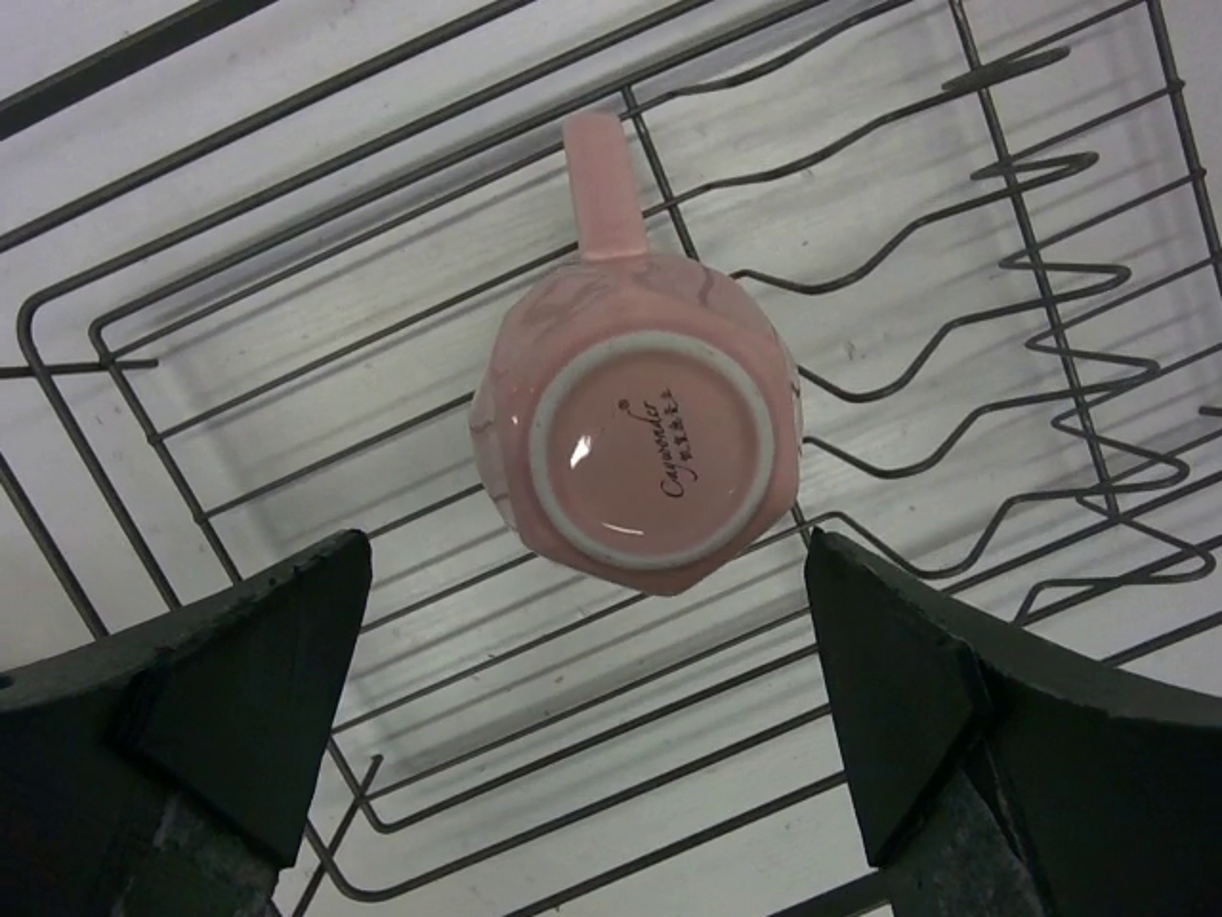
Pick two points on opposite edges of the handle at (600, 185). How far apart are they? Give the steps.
True span ≈ 1.5 cm
Edge pixels: (572, 190), (634, 180)
Apparent span = √((634 − 572)² + (190 − 180)²) = 63 px
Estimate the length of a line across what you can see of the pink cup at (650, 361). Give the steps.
True span ≈ 6.7 cm
Edge pixels: (509, 314), (799, 410)
Apparent span = √((799 − 509)² + (410 − 314)²) = 305 px
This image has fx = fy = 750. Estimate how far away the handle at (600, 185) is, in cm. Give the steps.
Distance = focal length × true span ÷ apparent span = 750 × 1.5 ÷ 63 = 17.9 cm
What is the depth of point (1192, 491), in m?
0.301
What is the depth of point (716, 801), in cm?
31.6
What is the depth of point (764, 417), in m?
0.148
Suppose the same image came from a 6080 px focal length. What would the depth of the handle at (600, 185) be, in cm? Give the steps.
Distance = focal length × true span ÷ apparent span = 6080 × 1.5 ÷ 63 = 144.8 cm
